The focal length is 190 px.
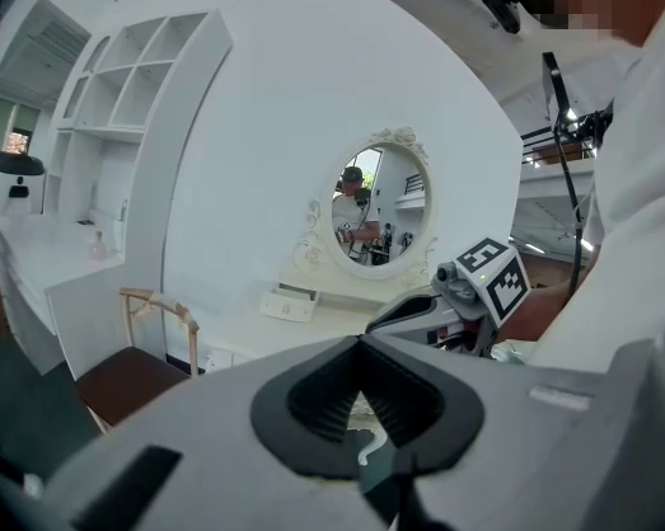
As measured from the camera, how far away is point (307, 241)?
35.38 inches

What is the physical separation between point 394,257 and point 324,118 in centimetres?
79.5

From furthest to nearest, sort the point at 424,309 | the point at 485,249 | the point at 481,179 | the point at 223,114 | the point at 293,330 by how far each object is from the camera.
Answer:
the point at 481,179
the point at 223,114
the point at 293,330
the point at 424,309
the point at 485,249

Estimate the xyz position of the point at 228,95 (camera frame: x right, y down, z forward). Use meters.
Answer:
(-0.565, -0.853, 0.715)

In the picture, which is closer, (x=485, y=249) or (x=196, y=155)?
(x=485, y=249)

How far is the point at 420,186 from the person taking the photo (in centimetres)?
92.0

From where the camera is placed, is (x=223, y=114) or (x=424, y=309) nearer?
(x=424, y=309)

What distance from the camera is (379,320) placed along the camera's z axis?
23.0 cm

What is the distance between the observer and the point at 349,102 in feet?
2.481

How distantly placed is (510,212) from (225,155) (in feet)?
5.941

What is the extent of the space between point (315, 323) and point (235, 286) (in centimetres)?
52.1

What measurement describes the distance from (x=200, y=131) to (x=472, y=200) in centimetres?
157.9

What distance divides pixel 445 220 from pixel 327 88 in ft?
3.142

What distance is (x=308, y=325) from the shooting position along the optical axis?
692 millimetres

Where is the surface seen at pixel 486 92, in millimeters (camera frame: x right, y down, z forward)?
(1042, -1187, 756)

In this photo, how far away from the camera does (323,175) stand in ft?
2.779

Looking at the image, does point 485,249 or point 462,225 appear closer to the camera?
point 485,249

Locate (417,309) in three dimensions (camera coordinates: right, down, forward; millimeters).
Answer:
(112, 60, 239)

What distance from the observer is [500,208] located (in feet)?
3.206

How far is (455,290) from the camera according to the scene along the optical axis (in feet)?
0.661

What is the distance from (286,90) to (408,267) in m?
1.121

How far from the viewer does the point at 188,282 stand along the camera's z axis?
3.112 feet

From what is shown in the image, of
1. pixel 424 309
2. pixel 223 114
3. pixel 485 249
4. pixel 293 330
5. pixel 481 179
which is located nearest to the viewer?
pixel 485 249
